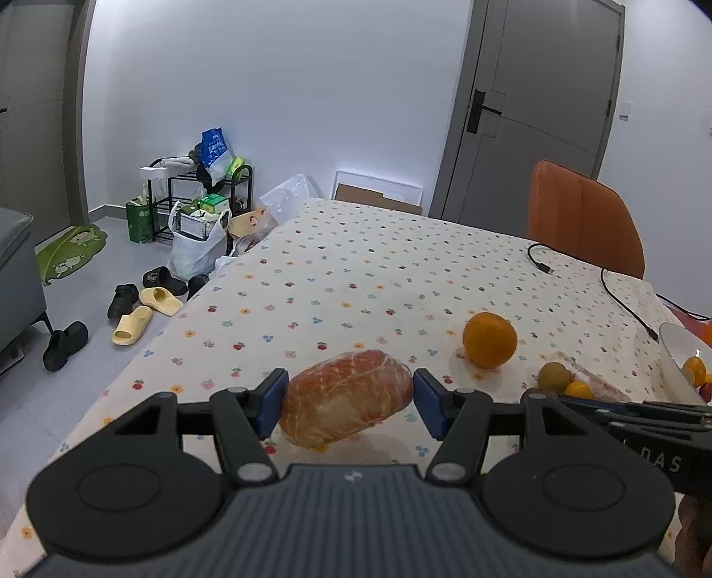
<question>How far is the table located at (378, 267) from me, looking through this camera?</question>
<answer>That's 0.34 m.</answer>
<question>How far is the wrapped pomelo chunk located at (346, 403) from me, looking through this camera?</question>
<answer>That's 0.12 m.</answer>
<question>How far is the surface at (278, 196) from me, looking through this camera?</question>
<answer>That's 1.54 m.</answer>
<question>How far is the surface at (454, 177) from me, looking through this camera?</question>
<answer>That's 1.57 m.</answer>
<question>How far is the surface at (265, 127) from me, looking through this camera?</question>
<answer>That's 1.59 m.</answer>
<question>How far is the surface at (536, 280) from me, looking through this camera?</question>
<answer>That's 0.38 m.</answer>
